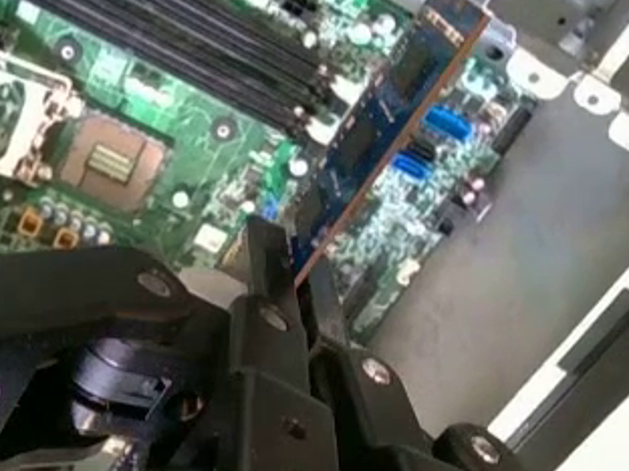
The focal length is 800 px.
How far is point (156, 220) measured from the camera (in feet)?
1.240

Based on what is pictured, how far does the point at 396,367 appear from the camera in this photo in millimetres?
385

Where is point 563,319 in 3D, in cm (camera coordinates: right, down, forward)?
(8.8, 3.0, 29.2)

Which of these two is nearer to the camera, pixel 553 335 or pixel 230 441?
pixel 230 441

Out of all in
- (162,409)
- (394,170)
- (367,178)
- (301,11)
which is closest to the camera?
(162,409)

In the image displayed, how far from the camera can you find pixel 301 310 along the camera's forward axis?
0.466 feet

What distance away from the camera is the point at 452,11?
0.470 ft

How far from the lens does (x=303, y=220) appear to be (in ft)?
0.515

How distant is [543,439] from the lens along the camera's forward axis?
0.838 ft

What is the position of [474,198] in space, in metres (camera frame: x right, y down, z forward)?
(0.074, -0.017, 0.381)

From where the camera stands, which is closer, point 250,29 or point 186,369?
point 186,369

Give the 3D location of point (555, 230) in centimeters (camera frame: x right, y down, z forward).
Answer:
(9.4, -0.1, 32.3)

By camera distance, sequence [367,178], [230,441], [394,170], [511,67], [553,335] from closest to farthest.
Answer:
[230,441] → [367,178] → [511,67] → [553,335] → [394,170]

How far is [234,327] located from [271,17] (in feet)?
0.800

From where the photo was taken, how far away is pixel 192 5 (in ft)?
1.084

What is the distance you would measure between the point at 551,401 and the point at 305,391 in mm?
162

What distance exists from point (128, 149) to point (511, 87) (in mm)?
172

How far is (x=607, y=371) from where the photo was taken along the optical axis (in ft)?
0.805

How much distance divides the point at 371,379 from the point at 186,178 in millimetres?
259

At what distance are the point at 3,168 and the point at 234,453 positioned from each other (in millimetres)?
303

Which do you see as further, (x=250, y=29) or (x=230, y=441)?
(x=250, y=29)

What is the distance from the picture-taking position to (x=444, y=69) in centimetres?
13.7
